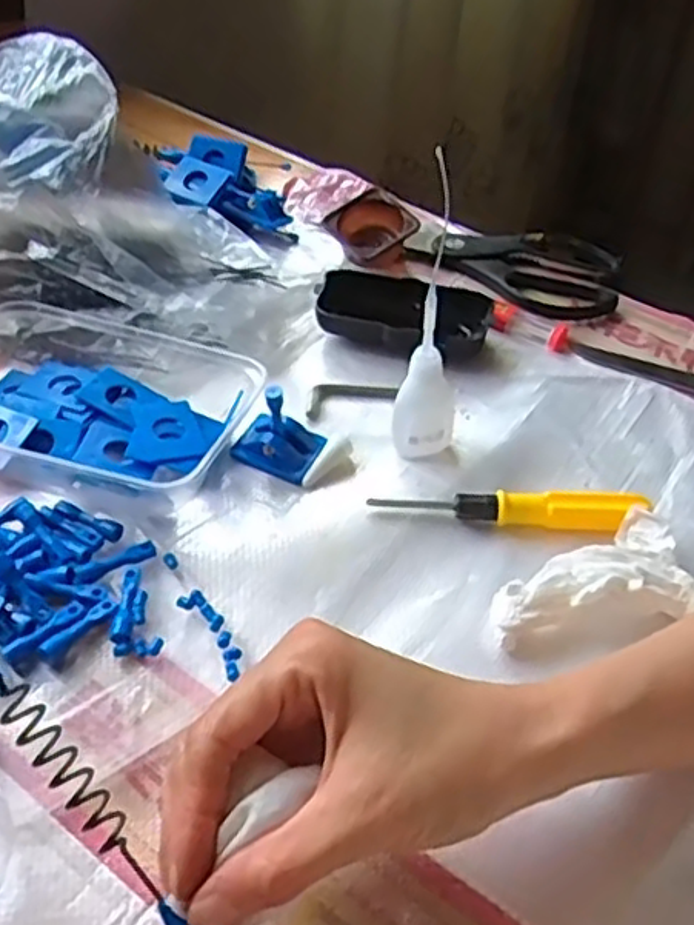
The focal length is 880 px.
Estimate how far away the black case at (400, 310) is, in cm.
55.7
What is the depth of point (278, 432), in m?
0.451
